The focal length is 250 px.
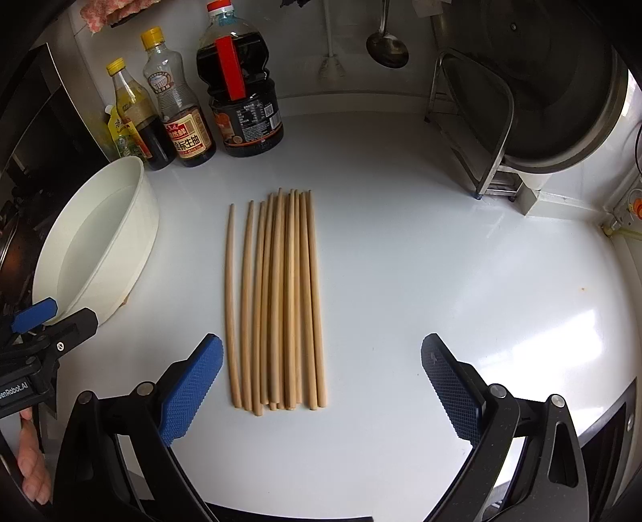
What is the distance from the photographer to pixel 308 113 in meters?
0.396

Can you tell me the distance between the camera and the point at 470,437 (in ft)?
0.188

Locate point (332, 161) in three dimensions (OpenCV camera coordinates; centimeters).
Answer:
(1.4, -15.7, 32.2)

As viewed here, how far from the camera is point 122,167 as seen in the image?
28.4cm

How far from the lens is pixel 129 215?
205mm

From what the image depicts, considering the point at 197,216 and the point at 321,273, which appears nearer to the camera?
the point at 321,273

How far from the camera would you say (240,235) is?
273 millimetres

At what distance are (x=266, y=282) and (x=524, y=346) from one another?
0.283 metres

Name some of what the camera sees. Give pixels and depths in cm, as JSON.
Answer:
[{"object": "white counter", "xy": [441, 261], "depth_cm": 24.1}, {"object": "pot-lid rack", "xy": [474, 121], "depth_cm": 24.9}, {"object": "sauce bottles", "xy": [241, 92], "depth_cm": 24.3}, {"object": "chopsticks", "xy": [277, 301], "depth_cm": 22.4}]

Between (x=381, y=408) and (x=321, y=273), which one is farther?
(x=321, y=273)

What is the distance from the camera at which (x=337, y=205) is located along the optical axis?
0.928 ft

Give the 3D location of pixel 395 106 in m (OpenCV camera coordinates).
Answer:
(0.139, -0.319, 0.377)

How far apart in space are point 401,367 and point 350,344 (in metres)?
0.051

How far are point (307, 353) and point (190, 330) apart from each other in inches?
4.91

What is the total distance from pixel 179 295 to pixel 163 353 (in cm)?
6.8

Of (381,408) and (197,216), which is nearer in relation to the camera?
(381,408)

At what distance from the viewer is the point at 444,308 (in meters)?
0.218

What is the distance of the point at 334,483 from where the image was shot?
153 mm
